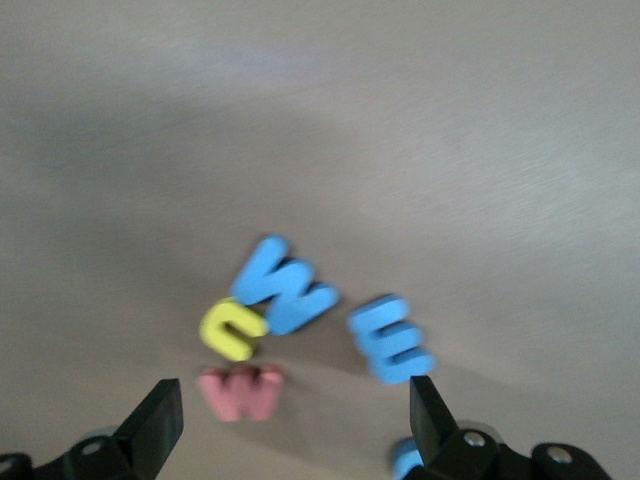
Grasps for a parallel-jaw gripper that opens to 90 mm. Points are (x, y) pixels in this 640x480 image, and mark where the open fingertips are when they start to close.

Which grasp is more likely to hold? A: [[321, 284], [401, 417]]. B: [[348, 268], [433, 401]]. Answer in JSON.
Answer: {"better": "B", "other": "blocked"}

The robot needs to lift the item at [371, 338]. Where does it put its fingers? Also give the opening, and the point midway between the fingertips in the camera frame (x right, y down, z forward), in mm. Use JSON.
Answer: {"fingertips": [[344, 358], [441, 316]], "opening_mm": 47, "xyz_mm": [31, 42, 170]}

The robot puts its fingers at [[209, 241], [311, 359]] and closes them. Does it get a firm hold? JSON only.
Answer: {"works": true}

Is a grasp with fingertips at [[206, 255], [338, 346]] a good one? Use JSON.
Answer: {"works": true}

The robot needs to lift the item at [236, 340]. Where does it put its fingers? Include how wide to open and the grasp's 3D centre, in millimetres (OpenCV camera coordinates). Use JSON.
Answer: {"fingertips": [[215, 261], [310, 349]], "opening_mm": 57, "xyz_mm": [-26, 29, 171]}

